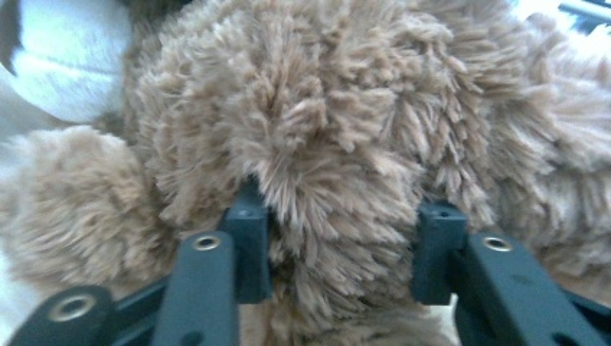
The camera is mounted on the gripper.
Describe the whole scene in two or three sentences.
A brown, shaggy plush item fills most of the view, with a rounded furry part sticking out at the left. Two dark gripper fingers reach in from the bottom edge on either side of the fur. A smooth, pale rounded object is partly visible in the upper left corner.
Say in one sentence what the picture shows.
The picture shows a close-up of a fluffy brown plush item between the two dark fingers of a gripper.
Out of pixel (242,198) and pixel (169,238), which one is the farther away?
Pixel (169,238)
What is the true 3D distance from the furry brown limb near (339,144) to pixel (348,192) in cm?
1.1 centimetres
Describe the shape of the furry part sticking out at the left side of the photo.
It is a rounded, stubby shape.
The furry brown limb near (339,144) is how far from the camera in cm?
7.3 centimetres
